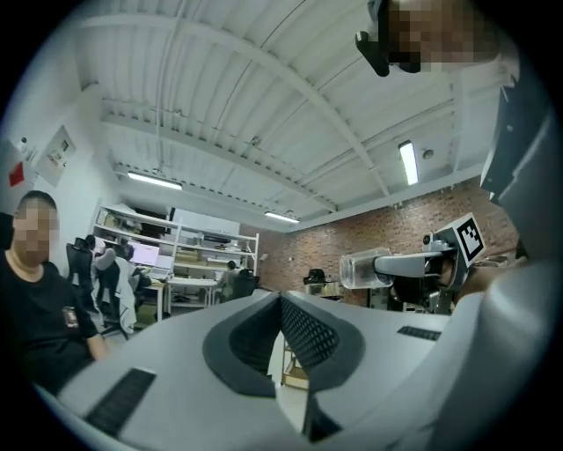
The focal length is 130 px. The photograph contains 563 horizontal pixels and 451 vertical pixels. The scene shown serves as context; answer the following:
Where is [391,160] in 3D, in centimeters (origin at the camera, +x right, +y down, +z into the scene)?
(254.9, -150.9, 249.2)

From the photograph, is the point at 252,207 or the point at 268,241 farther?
the point at 268,241

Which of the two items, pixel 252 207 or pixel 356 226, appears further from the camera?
pixel 252 207

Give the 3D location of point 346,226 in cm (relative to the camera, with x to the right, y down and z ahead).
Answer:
(222.6, 12.0, 461.7)

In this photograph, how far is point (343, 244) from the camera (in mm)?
4576

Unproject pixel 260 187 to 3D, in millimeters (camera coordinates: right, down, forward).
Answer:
(-793, -1166, 4107)

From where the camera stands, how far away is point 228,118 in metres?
1.881

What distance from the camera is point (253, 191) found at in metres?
4.372

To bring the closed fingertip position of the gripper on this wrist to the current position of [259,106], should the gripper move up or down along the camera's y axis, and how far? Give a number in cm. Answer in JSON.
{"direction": "up", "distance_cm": 193.8}

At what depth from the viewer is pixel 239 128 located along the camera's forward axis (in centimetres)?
208.4

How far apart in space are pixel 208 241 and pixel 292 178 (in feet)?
11.327

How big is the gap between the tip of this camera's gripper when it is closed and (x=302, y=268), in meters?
6.191

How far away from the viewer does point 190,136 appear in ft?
6.886

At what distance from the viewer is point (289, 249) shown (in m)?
6.856

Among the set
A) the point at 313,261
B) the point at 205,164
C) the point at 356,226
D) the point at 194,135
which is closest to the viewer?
the point at 194,135

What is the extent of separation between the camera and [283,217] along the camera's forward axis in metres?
4.955

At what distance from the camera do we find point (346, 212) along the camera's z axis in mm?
4646

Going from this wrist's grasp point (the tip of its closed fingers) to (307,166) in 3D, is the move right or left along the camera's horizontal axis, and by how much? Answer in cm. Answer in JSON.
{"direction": "right", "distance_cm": 51.8}

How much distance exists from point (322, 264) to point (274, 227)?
9.394 feet

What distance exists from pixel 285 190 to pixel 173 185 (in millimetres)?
3351

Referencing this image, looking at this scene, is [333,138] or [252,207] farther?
[252,207]

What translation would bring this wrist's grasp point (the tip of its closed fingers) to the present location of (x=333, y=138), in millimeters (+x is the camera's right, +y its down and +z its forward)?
(917, -1684, 2096)

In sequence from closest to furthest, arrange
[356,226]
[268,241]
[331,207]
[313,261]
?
1. [356,226]
2. [331,207]
3. [313,261]
4. [268,241]

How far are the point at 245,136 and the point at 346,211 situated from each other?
4.063m

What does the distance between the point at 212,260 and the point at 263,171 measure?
122.34 inches

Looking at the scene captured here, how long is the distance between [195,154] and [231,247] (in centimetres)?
315.6

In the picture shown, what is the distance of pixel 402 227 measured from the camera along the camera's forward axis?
10.106ft
